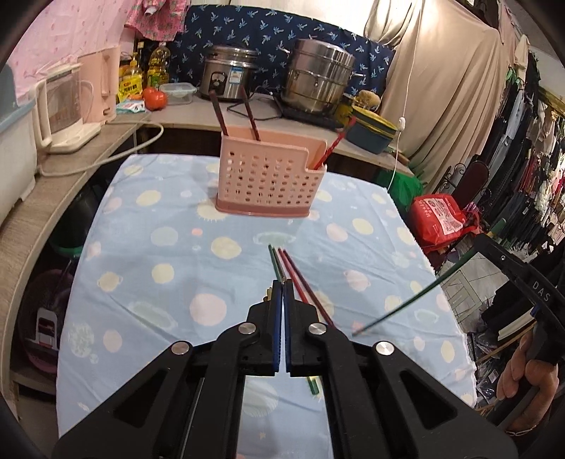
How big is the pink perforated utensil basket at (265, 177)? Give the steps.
Real size ≈ 17.8 cm
Opposite edges: (219, 168), (322, 178)
Size in the image = √((322 − 219)² + (178 − 168)²) = 103 px
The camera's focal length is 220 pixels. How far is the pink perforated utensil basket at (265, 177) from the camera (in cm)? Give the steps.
Depth = focal length × real size / size in the image = 220 × 17.8 / 103 = 38.0 cm
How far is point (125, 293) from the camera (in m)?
0.23
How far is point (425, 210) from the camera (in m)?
0.93
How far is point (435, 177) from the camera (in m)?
1.14
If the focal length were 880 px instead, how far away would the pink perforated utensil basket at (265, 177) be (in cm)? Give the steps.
Depth = focal length × real size / size in the image = 880 × 17.8 / 103 = 152.1 cm
